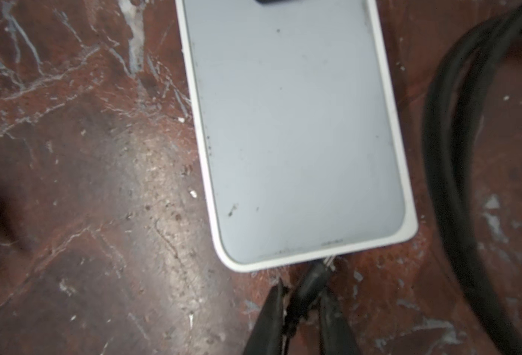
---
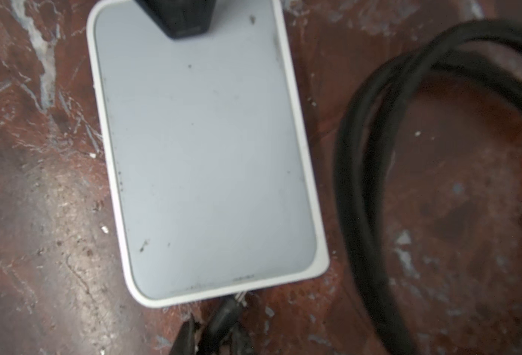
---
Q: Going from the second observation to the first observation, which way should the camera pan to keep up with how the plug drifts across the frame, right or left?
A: right
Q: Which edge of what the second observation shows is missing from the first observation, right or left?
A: right
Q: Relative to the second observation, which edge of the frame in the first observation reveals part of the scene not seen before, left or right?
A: left
